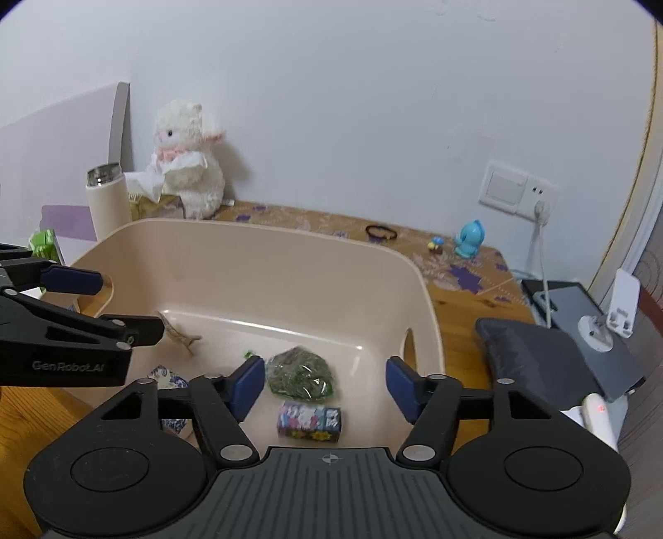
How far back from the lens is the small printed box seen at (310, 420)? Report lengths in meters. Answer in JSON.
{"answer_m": 0.232}
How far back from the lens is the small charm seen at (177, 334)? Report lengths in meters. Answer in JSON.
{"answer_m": 0.303}
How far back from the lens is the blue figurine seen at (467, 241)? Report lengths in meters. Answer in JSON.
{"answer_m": 0.517}
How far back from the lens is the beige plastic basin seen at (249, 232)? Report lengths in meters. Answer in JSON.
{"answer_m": 0.281}
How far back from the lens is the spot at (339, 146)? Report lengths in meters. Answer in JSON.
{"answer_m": 0.537}
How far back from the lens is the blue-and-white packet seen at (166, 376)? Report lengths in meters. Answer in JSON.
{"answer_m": 0.245}
